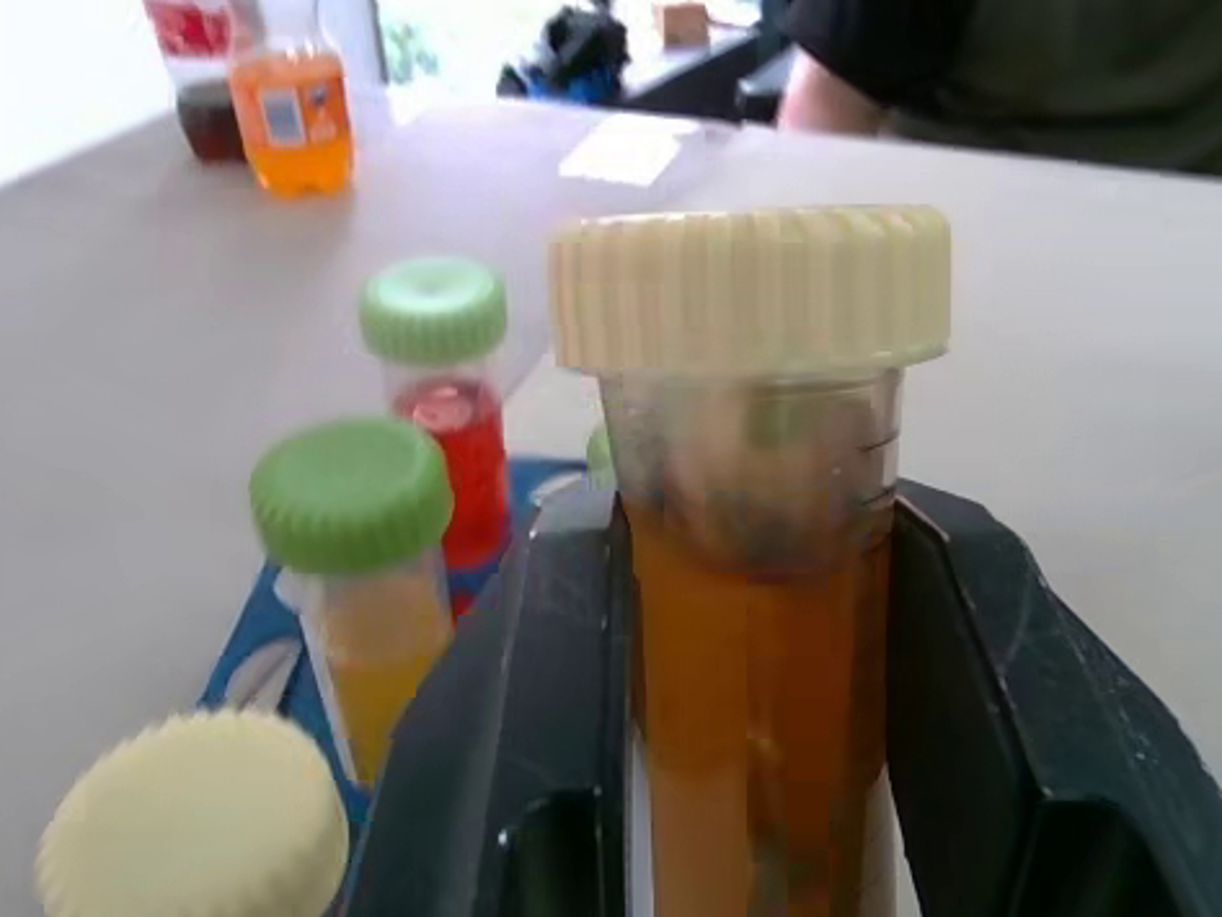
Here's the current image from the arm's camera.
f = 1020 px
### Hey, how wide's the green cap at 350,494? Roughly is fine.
roughly 3 cm

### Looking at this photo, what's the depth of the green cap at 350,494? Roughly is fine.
roughly 18 cm

